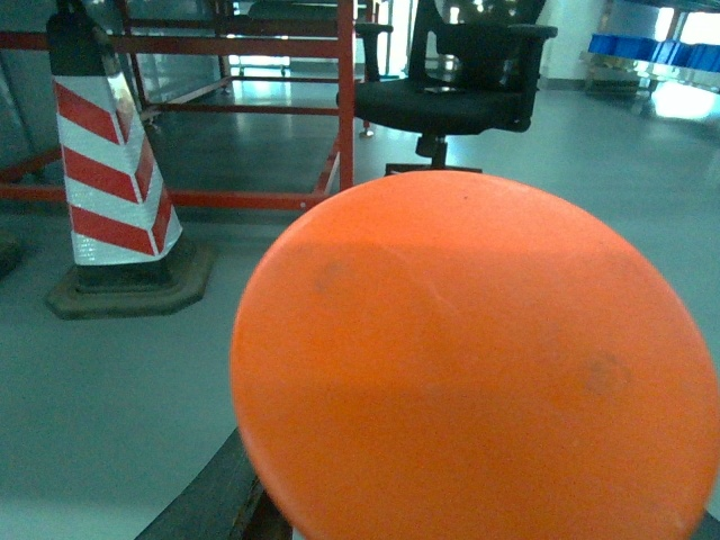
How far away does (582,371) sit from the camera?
66 mm

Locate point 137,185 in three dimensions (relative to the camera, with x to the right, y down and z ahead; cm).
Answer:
(-52.5, -21.5, 103.0)

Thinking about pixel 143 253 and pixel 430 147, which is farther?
pixel 430 147

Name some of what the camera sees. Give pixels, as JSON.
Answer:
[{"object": "capacitor", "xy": [473, 360]}]

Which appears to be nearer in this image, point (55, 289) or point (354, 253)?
point (354, 253)

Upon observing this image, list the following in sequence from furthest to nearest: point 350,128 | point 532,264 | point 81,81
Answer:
point 350,128
point 81,81
point 532,264

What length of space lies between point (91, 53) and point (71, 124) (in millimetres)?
153

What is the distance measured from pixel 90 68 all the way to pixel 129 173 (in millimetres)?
219

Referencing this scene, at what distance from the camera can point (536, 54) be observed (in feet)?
4.000

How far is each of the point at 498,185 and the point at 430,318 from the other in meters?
0.028

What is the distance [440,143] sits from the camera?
4.972ft

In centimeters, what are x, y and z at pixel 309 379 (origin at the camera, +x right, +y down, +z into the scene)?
(-0.9, 1.5, 6.7)

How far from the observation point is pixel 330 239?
0.075 m

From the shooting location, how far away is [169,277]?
3.703ft

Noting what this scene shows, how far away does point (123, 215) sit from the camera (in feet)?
3.427

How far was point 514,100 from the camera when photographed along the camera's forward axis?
1.283m

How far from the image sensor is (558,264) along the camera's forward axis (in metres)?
0.072

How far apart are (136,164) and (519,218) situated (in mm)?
1135
